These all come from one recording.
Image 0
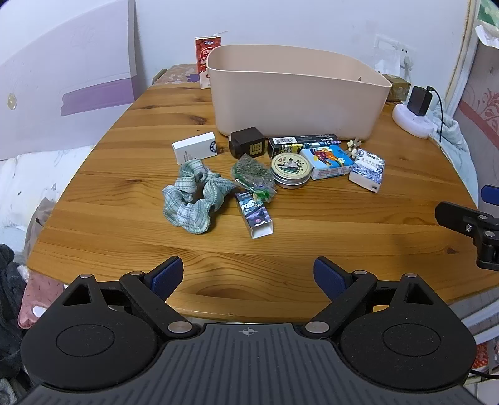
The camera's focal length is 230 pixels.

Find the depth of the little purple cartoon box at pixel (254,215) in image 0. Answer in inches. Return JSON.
{"value_in": 9.3}
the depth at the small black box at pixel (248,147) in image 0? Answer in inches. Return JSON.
{"value_in": 12.2}
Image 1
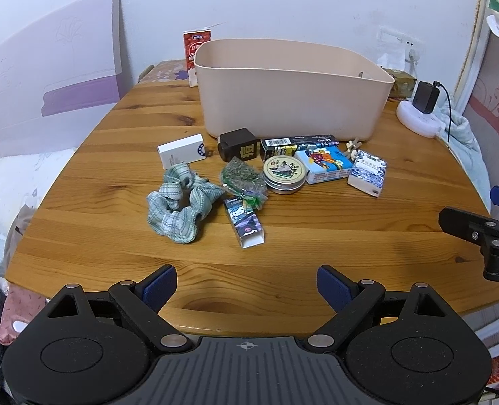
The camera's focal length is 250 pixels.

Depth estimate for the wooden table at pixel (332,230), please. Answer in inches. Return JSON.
{"value_in": 10.3}
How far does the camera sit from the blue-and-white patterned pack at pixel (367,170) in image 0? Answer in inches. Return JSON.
{"value_in": 11.4}
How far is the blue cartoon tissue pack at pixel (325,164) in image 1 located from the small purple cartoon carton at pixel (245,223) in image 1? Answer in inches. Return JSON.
{"value_in": 5.3}
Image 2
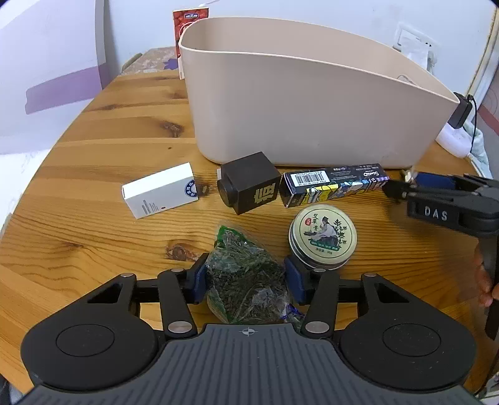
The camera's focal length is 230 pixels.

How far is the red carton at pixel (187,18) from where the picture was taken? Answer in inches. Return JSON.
{"value_in": 10.4}
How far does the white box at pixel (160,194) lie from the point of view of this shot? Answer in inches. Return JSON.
{"value_in": 6.9}
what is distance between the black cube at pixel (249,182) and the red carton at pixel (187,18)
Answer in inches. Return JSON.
{"value_in": 11.8}
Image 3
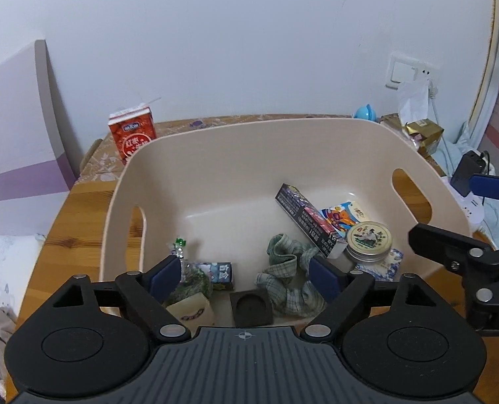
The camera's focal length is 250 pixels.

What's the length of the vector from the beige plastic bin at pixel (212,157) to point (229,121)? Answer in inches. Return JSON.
{"value_in": 10.4}
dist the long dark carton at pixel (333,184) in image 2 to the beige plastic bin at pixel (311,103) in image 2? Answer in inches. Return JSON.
{"value_in": 2.9}
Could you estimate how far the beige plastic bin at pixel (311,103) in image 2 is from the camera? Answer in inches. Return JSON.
{"value_in": 6.1}
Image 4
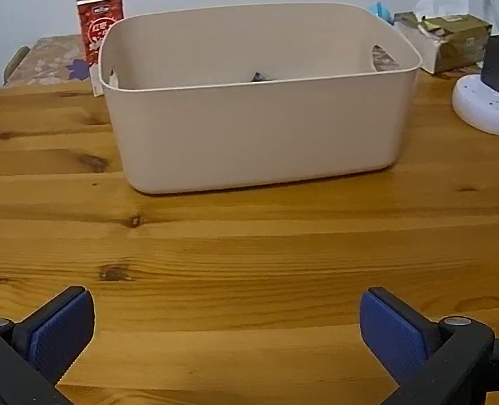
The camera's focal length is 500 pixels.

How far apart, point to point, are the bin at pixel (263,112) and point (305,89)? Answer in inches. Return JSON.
{"value_in": 1.5}
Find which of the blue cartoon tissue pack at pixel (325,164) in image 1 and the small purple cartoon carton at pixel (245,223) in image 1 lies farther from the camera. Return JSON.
{"value": "blue cartoon tissue pack"}
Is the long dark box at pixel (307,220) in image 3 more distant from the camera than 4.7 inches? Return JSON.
{"value": true}
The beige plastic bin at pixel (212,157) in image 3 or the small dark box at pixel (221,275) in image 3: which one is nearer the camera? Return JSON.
{"value": "small dark box"}
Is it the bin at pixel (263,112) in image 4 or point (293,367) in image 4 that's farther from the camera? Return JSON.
{"value": "bin at pixel (263,112) in image 4"}
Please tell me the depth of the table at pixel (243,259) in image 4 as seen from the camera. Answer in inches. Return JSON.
{"value_in": 15.8}
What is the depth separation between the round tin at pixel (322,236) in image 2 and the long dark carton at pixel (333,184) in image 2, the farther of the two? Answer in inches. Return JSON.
{"value_in": 1.1}
